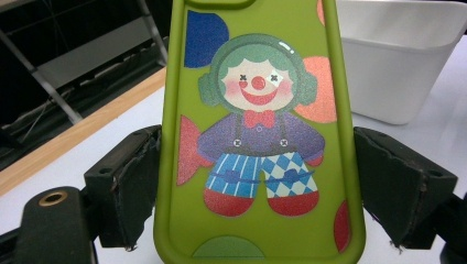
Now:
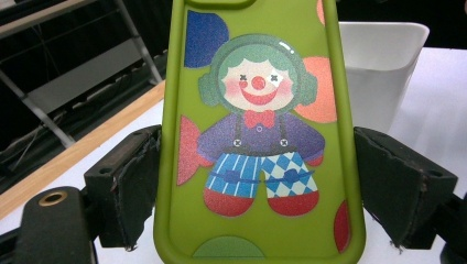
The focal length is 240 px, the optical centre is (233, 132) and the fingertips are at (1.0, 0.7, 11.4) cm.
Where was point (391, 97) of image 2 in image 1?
[428, 77]
